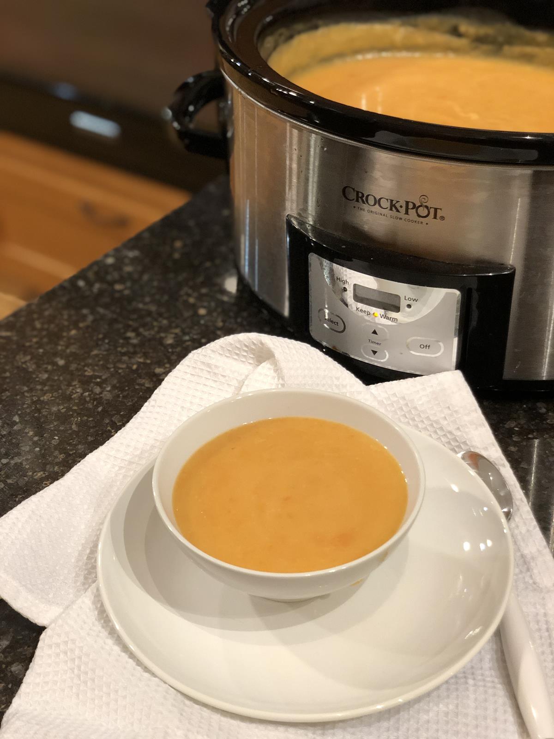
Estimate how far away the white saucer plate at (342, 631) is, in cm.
49.7
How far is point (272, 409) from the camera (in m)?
0.524
